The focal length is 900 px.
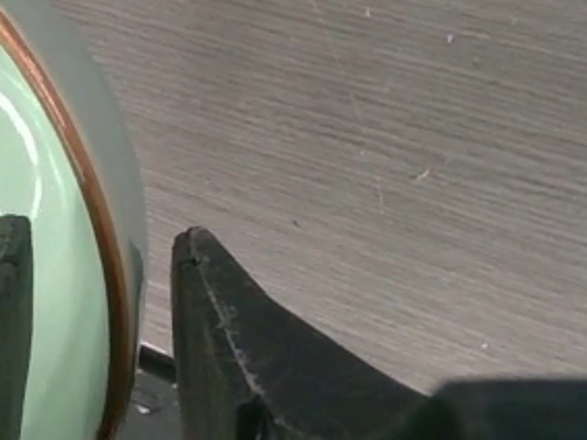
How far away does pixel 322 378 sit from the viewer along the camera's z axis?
0.086m

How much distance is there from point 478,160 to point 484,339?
0.072m

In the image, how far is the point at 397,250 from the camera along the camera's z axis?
1.287ft

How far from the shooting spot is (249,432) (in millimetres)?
73

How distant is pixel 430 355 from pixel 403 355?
11mm

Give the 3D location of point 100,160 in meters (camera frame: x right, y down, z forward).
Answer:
(-0.025, -0.008, 0.114)

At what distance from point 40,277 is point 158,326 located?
27.6cm

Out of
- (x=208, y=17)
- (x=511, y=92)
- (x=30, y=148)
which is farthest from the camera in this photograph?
(x=208, y=17)

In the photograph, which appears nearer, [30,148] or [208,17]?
[30,148]

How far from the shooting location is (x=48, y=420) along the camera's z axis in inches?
5.52

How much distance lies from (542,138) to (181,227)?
157 millimetres

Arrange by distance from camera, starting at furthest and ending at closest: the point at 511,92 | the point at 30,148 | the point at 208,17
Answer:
the point at 208,17, the point at 511,92, the point at 30,148

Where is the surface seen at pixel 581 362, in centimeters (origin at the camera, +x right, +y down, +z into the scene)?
(10.9, 5.4, 38.1)

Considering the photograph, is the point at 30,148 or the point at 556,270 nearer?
the point at 30,148

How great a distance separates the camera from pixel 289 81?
39.4 centimetres

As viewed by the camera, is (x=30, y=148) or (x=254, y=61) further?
(x=254, y=61)

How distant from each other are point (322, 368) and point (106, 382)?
0.050 metres

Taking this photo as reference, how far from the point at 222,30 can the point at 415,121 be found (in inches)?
3.65

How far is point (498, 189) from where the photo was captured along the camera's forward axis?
380 mm

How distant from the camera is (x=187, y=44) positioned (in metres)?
0.403

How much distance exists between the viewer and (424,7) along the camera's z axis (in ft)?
1.240

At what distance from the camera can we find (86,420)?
0.133 metres

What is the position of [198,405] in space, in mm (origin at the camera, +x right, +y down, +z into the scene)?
(-11, 21, 102)
